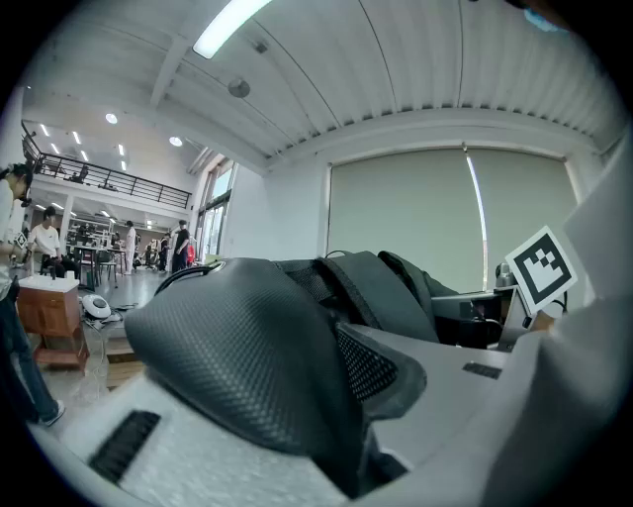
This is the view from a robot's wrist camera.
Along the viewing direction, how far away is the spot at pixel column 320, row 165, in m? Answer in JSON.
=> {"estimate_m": 1.810}
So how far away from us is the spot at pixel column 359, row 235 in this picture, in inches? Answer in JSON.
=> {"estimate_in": 66.5}
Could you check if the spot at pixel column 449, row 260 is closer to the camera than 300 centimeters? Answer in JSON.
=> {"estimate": true}
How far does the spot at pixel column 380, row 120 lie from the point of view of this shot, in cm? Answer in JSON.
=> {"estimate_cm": 133.0}
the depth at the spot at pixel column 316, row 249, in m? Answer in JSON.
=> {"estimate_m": 1.723}
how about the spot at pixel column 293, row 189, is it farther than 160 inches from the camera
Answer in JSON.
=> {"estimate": false}
